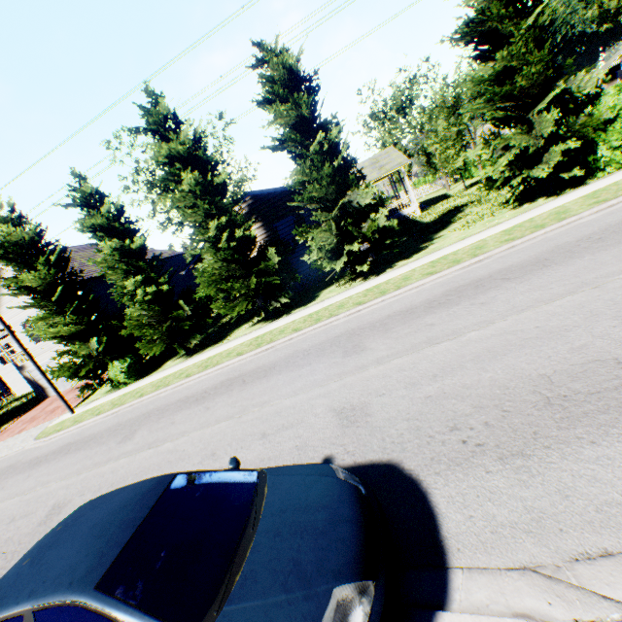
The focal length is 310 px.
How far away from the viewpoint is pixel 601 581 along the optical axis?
2.37 metres

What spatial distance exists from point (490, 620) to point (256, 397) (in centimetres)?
669

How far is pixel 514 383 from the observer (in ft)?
15.1

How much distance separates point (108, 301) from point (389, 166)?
84.4 ft

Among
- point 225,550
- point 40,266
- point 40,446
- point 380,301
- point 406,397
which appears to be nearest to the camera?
point 225,550

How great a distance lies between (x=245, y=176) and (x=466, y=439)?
77390mm

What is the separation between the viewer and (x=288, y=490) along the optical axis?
326 centimetres

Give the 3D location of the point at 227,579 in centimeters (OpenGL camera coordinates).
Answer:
(-67, -216, -250)

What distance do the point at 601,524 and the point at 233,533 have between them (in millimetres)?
3237

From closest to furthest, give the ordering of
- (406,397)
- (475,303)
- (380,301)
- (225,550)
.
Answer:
1. (225,550)
2. (406,397)
3. (475,303)
4. (380,301)

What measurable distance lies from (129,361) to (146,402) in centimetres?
590

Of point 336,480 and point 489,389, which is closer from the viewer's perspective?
point 336,480

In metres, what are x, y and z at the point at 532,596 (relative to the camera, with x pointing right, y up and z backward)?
(1.76, -2.27, -2.47)

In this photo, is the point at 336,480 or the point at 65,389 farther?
the point at 65,389

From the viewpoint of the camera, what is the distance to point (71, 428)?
14.7 meters

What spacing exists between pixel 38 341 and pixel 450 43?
1355 inches

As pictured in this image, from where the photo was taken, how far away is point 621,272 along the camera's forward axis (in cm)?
589

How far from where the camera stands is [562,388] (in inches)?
163

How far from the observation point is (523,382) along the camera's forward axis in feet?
14.9

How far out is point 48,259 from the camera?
1770cm

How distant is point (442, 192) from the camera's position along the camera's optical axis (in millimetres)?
37250

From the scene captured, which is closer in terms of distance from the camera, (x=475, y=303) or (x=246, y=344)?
(x=475, y=303)

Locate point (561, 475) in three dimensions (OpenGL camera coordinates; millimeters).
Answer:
(2551, -1679, -3170)
